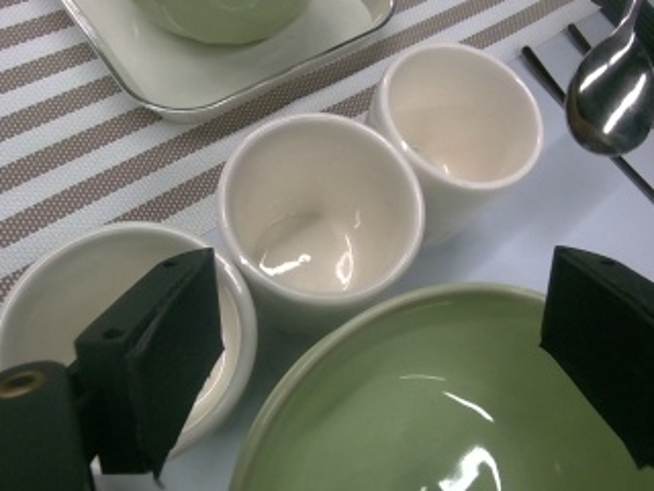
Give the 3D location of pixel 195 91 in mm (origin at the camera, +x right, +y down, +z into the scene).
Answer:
(-63, -74, 215)

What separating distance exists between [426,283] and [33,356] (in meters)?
0.15

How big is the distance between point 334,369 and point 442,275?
0.337 feet

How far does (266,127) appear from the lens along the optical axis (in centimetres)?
13.7

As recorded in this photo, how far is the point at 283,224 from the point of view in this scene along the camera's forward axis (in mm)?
193

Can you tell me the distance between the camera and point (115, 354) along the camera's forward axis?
62 mm

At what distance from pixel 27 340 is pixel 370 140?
0.11 m

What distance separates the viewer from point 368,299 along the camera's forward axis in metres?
0.13

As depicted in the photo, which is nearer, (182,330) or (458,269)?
(182,330)

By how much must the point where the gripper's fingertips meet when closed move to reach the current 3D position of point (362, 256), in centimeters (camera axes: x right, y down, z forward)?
(0.2, -0.3, 7.6)

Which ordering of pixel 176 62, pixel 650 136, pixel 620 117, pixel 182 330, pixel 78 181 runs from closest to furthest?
pixel 182 330, pixel 620 117, pixel 78 181, pixel 176 62, pixel 650 136

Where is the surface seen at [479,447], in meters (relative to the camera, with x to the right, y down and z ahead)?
(0.052, 0.069, 0.149)

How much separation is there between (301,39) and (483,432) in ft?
0.67

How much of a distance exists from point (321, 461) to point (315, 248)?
8.6 centimetres

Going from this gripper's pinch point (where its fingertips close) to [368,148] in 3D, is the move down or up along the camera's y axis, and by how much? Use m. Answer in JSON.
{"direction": "up", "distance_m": 0.040}

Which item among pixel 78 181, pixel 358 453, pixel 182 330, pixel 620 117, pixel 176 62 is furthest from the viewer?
pixel 176 62

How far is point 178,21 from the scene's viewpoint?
19.4cm

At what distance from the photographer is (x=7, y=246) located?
0.590 ft

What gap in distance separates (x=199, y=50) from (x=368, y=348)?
0.583 feet

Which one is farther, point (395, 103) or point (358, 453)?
point (395, 103)

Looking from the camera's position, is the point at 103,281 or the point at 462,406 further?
the point at 462,406

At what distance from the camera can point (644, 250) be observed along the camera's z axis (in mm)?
232

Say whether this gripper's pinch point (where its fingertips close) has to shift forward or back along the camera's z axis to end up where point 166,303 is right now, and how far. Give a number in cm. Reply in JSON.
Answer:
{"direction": "back", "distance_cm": 3.9}

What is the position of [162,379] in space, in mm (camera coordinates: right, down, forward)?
(-26, 21, 71)

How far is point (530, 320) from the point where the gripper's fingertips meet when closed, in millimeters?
43

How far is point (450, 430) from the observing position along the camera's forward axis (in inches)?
5.89

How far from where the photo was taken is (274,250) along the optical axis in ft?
0.62
